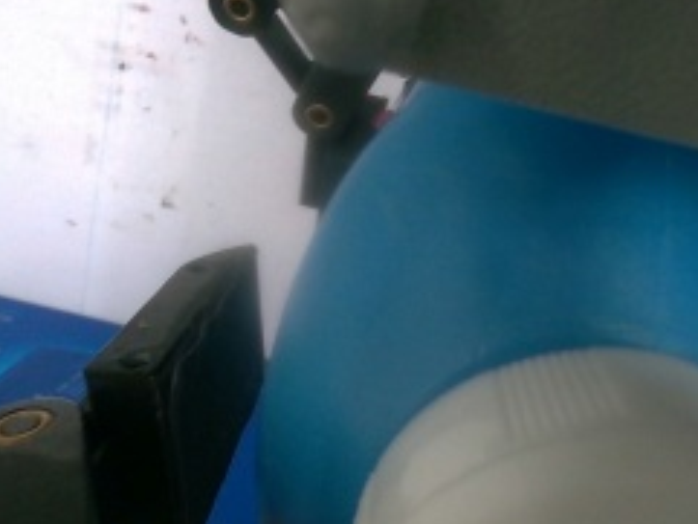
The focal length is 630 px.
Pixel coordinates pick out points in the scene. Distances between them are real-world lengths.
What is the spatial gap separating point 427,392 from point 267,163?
0.292 meters

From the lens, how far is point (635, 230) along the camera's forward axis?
0.219 ft

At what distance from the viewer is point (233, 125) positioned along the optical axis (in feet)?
1.133

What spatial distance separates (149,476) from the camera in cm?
8.0

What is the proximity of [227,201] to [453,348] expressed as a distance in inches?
11.91

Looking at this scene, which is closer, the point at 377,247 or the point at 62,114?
the point at 377,247

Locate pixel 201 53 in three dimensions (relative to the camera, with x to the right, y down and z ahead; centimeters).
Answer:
(-7.7, -11.0, 33.6)

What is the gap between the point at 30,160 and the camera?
1.197ft

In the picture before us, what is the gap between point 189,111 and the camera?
0.346 meters

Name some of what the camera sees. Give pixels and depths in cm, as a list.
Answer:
- white cap (627,476): 4.9 cm

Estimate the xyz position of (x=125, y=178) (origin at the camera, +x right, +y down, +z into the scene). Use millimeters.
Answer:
(-124, -47, 361)

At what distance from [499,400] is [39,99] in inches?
14.16

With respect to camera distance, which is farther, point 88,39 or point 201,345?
point 88,39

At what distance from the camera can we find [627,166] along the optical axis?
0.068 meters

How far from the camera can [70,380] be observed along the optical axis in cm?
31.8

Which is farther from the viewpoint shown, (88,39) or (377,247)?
(88,39)

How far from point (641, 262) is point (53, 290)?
0.381 meters

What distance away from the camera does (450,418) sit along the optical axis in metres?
0.064
